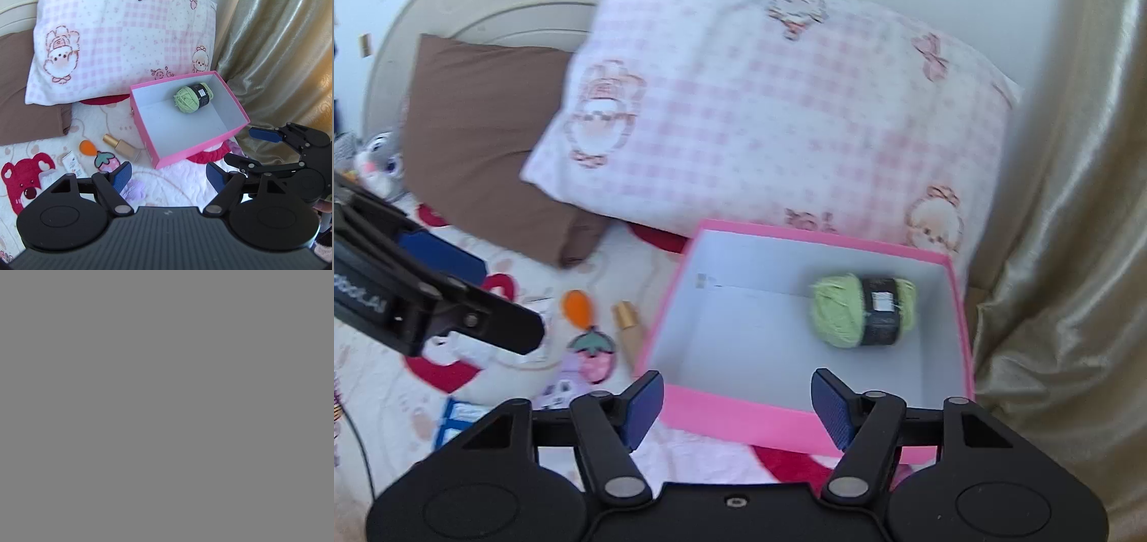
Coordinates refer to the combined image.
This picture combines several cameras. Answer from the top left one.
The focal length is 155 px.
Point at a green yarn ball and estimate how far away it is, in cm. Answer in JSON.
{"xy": [193, 97], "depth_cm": 44.2}
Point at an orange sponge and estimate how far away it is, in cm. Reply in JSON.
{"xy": [87, 147], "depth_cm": 36.3}
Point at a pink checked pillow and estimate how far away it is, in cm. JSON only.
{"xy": [124, 42], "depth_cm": 37.3}
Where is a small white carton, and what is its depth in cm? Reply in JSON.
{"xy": [72, 166], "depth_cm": 34.2}
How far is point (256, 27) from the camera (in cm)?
48.8
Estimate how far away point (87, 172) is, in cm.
36.0
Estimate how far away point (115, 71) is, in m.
0.395
